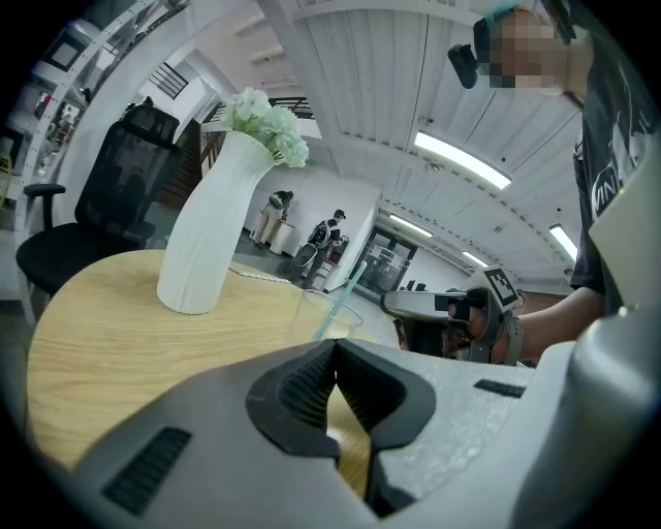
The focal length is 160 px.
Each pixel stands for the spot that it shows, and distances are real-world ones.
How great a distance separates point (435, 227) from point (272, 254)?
418.1cm

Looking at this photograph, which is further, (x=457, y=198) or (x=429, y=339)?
(x=457, y=198)

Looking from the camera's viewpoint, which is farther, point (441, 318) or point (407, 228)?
point (407, 228)

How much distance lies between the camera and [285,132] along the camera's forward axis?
15.5 cm

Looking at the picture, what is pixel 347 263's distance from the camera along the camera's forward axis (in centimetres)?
392.1

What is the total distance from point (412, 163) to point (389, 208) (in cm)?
204.8

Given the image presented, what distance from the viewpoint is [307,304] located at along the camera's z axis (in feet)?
0.525

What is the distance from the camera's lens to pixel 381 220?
5.017 m

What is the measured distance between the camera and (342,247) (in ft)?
11.227

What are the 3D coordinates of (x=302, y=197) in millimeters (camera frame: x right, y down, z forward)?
(-748, -1621, 3651)

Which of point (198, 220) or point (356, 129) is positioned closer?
point (198, 220)

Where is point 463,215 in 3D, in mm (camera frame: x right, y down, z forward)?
(2717, -1000, 2615)

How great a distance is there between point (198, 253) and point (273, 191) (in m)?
4.329

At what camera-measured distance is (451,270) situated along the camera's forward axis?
4.708 meters

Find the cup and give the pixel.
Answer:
[323, 313]

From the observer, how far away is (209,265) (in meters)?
0.165

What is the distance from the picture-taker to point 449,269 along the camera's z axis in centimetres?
472.5

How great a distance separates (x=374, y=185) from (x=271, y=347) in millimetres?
3924
